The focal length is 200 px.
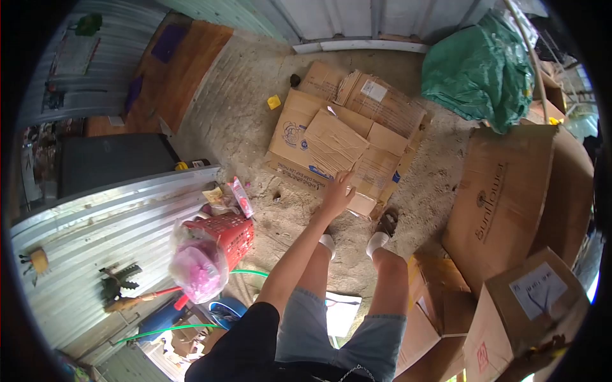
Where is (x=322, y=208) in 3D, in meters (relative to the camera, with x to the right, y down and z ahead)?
(0.034, 0.036, 0.491)

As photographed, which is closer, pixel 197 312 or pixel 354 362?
pixel 354 362

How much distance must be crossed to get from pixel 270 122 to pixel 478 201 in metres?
1.043

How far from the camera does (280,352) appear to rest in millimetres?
393

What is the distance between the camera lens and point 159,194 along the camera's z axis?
0.699 metres

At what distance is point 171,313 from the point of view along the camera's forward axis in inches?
54.39

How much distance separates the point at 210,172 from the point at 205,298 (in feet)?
2.234

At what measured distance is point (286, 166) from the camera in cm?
89.2

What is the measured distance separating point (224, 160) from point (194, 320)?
1691 mm

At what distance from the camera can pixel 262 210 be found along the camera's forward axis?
1.102 metres

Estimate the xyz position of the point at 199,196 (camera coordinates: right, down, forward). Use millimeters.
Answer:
(-670, 18, 1069)

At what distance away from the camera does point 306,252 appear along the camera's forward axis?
1.406 feet

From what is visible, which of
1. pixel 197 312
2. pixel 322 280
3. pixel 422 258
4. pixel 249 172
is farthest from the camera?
pixel 197 312

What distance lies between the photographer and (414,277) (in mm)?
787

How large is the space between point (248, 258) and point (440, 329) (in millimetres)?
1159

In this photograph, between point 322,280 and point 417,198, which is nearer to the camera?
point 322,280

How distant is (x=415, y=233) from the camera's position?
0.916 metres

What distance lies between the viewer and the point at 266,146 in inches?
39.85

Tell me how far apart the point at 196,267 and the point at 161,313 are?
1.645m

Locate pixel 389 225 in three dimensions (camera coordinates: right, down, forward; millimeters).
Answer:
(396, 157, 903)

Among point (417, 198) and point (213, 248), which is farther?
point (417, 198)

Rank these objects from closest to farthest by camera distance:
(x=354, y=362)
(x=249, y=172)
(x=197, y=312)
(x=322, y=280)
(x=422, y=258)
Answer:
(x=354, y=362)
(x=322, y=280)
(x=422, y=258)
(x=249, y=172)
(x=197, y=312)

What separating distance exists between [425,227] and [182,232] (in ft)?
4.031
